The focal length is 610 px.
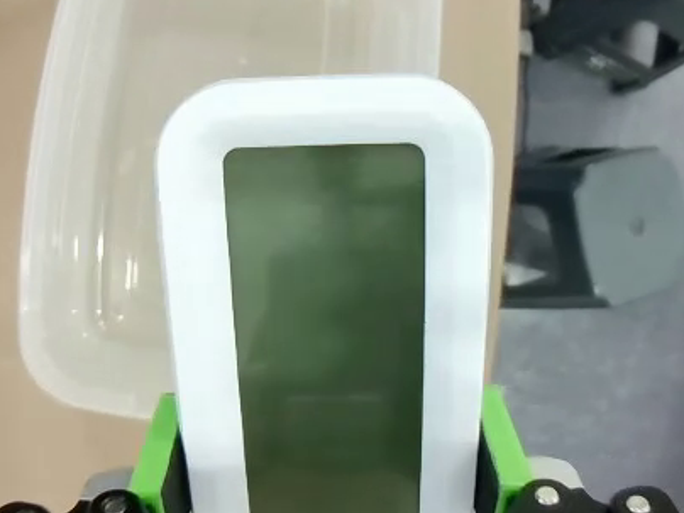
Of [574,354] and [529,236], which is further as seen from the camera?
[574,354]

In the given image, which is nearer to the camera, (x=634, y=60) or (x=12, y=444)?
(x=12, y=444)

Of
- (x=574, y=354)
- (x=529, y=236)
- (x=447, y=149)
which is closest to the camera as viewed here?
(x=447, y=149)

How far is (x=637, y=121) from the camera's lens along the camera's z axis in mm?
1536

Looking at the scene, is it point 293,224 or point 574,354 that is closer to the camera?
point 293,224

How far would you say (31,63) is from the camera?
382mm

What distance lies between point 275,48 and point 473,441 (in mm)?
359

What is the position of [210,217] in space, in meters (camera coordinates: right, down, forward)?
(-0.023, -0.007, 0.109)

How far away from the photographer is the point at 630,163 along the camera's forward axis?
3.395 feet

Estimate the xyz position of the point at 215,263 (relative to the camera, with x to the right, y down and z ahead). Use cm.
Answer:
(-2.3, 0.1, 11.1)

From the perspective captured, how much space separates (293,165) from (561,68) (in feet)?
5.094

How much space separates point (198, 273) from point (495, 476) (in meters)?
0.069

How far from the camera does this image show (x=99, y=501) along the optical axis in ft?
0.323

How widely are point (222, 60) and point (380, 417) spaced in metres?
0.352

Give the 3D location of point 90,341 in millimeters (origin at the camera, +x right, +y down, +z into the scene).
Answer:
(-167, 57, 386)

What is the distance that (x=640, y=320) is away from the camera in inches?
61.80

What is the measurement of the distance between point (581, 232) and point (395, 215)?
39.14 inches

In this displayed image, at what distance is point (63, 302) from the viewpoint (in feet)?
1.127

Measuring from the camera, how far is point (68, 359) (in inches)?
12.84

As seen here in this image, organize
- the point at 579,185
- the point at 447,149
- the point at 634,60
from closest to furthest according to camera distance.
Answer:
the point at 447,149 → the point at 579,185 → the point at 634,60

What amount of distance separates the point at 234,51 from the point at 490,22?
0.201m

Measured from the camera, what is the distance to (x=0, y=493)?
39.1 cm

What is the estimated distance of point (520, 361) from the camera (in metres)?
1.483
